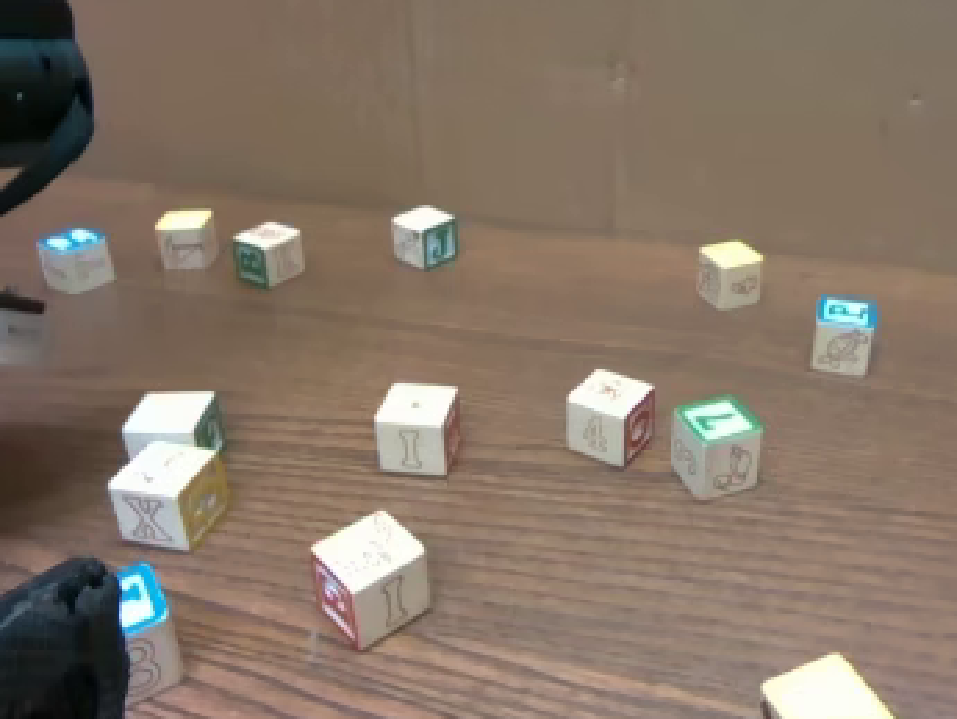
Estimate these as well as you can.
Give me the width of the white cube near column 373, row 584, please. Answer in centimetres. My estimate is 4.0cm.
